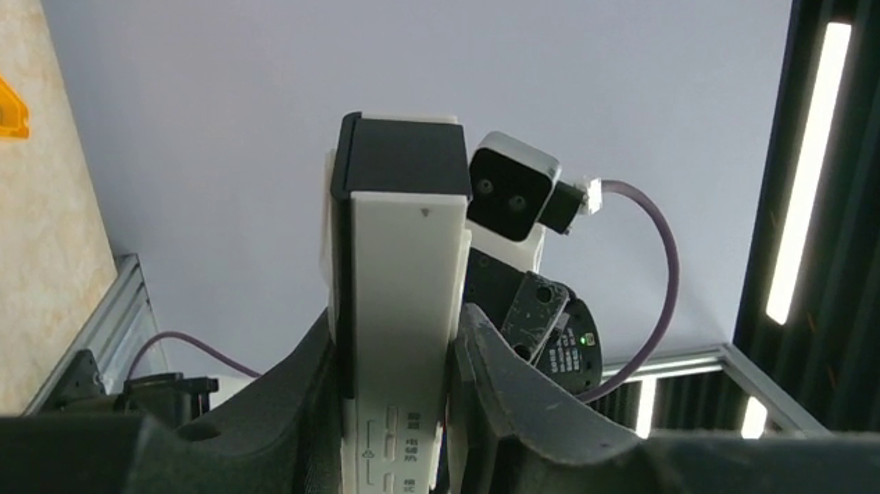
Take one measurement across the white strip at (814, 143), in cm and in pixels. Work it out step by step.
True size ≈ 118.6 cm
Edge pixels: (776, 321), (840, 24)
Apparent size = √((840 - 776)² + (321 - 24)²) = 304 px
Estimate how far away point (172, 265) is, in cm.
85.5
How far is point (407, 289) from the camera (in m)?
0.11
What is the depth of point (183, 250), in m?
0.85
